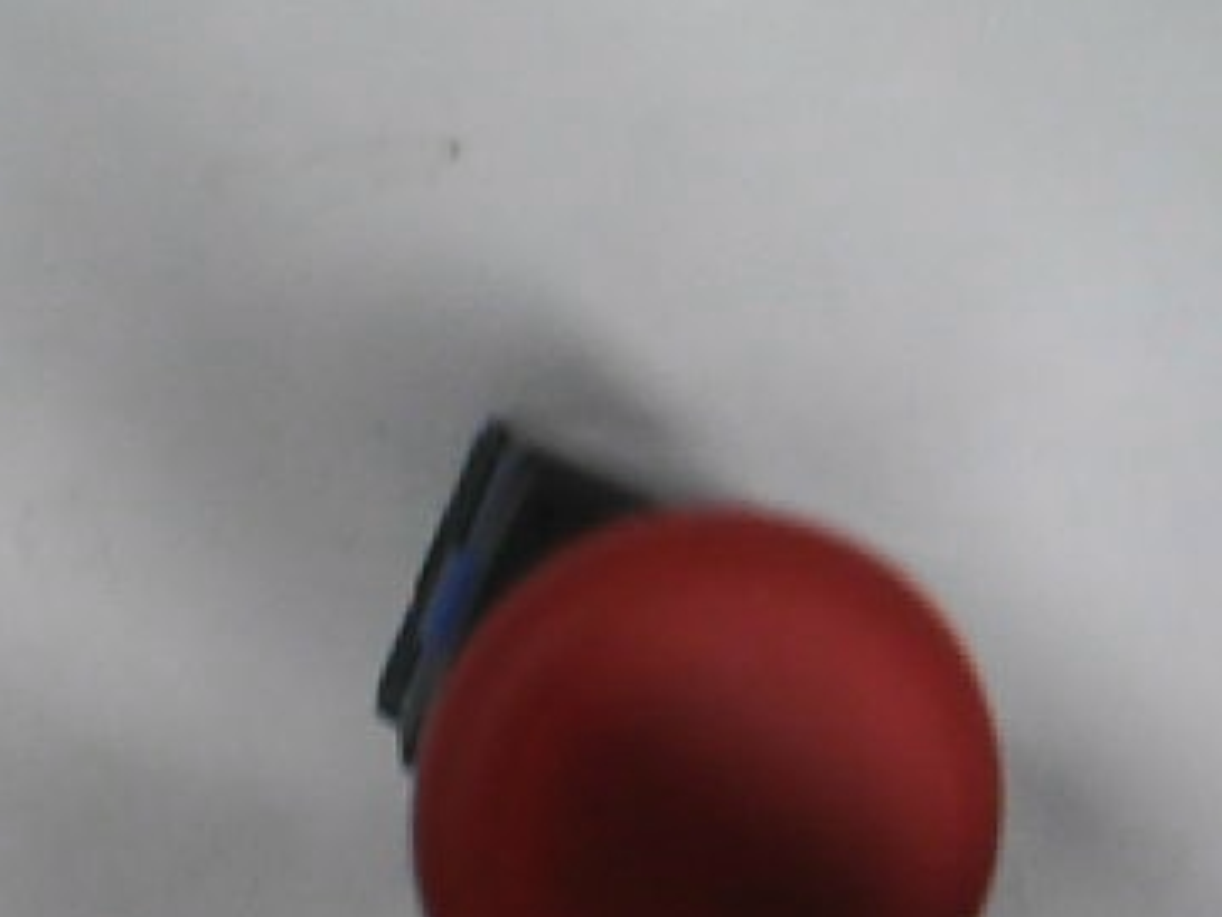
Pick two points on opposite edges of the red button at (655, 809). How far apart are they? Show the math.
Physical size ≈ 3.7 cm
Endpoints: (417, 809), (998, 809)
Apparent size = 998 − 417 = 581 px
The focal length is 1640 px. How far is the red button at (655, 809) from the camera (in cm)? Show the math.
Depth = focal length × physical size / apparent size = 1640 × 3.7 / 581 = 10.4 cm
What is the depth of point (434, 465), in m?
0.17
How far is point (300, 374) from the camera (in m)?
0.17
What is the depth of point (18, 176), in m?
0.16
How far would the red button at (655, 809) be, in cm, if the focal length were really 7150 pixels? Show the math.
Depth = focal length × physical size / apparent size = 7150 × 3.7 / 581 = 45.5 cm
